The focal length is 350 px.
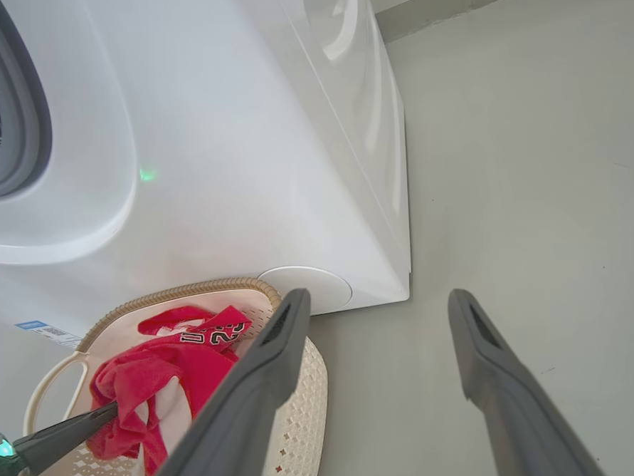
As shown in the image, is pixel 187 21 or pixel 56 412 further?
pixel 56 412

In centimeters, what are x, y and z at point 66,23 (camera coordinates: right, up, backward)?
(-14.9, 12.8, -23.8)

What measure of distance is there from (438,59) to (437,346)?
2.202 feet

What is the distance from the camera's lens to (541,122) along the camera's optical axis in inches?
22.45

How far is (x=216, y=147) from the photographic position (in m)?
0.275

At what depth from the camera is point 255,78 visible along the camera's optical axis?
0.231m

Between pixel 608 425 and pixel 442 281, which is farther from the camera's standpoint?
pixel 442 281

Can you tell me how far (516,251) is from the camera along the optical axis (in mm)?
438

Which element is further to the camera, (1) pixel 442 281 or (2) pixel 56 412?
(2) pixel 56 412

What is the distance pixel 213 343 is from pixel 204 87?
0.275 meters

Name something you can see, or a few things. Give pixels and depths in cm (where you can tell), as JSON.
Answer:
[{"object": "small blue sticker", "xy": [33, 326], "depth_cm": 57.8}, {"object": "white washing machine", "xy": [233, 164], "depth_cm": 28.6}, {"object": "grey rubber ring", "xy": [18, 128]}, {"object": "basket", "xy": [301, 413], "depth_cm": 33.3}]

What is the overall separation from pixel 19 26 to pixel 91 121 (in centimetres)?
6.7

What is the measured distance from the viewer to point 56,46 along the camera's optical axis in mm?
251

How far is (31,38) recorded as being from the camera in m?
0.249

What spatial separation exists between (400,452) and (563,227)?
352 mm

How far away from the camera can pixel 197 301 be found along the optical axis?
435mm

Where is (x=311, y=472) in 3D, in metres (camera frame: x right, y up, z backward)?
(-0.007, -0.244, -0.349)

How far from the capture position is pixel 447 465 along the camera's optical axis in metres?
0.323
